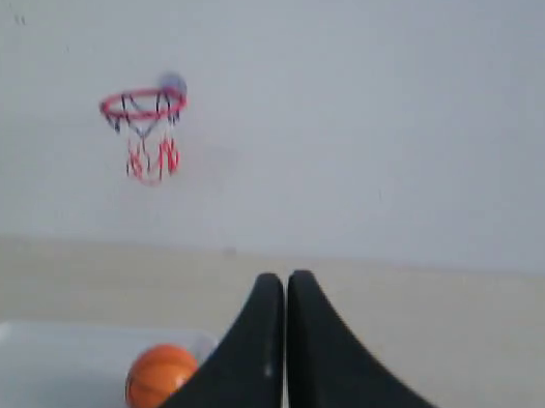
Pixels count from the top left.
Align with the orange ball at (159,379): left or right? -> left
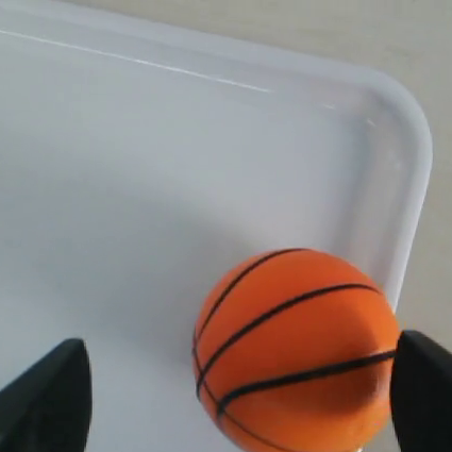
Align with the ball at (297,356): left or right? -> right
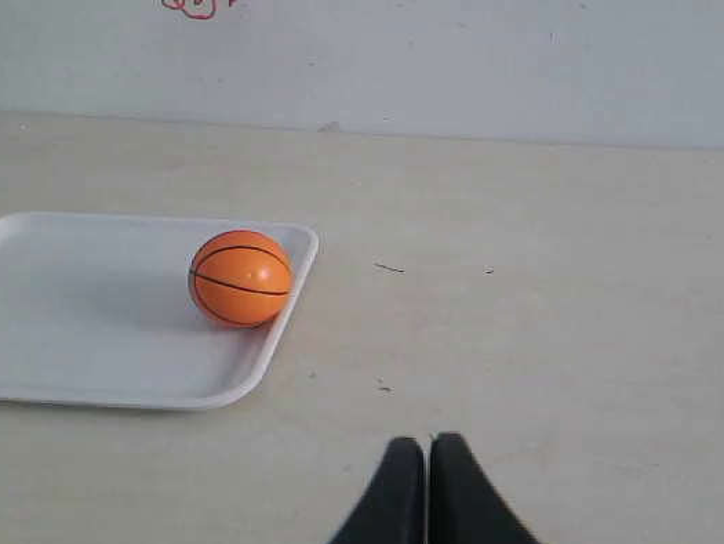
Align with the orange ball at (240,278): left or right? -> left
